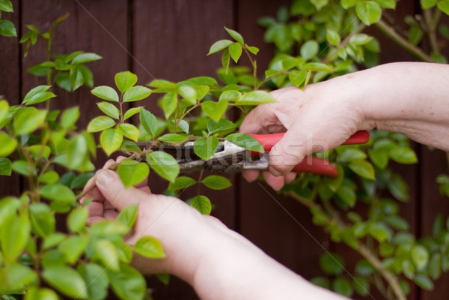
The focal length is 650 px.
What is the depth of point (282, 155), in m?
0.585
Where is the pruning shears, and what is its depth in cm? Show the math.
Position in the image: (251, 159)
Opposite edges: (158, 150), (369, 138)
Size in pixels = √((369 - 158)² + (150 - 138)²) = 211 px
Real size ≈ 19.3 cm
Distance from the camera = focal length × real size / size in pixels = 650 × 19.3 / 211 = 59.5 cm
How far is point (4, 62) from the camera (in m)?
0.691
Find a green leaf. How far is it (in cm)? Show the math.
Position in the image: (245, 142)
Opposite edges: (228, 135), (264, 150)
Size in pixels = √((264 - 228)² + (150 - 135)²) = 39 px
Real size ≈ 3.2 cm
Distance from the camera = focal length × real size / size in pixels = 650 × 3.2 / 39 = 53.3 cm
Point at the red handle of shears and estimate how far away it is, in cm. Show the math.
Position in the image: (311, 160)
Opposite edges: (253, 153), (367, 141)
Size in pixels = √((367 - 253)² + (153 - 141)²) = 115 px
Real size ≈ 11.4 cm
Distance from the camera = focal length × real size / size in pixels = 650 × 11.4 / 115 = 64.4 cm
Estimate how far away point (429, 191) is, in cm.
80.0
